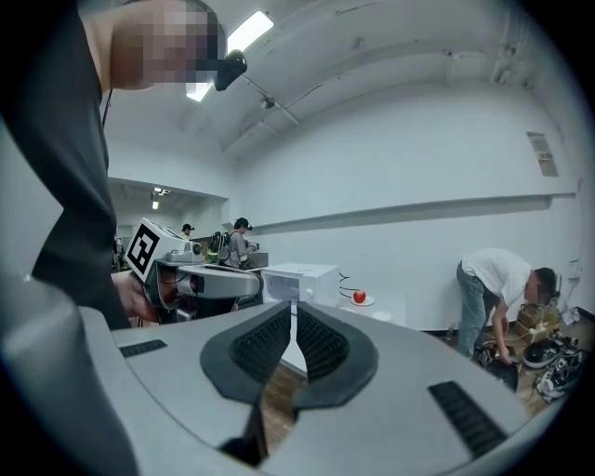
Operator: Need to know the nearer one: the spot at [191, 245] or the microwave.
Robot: The spot at [191, 245] is closer to the camera.
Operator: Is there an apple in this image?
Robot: yes
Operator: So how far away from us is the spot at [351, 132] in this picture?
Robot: Roughly 1.45 m.
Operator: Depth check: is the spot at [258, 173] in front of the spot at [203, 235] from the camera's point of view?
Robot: yes
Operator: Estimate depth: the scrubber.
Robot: I'd need a view that shows the scrubber, and this one doesn't.
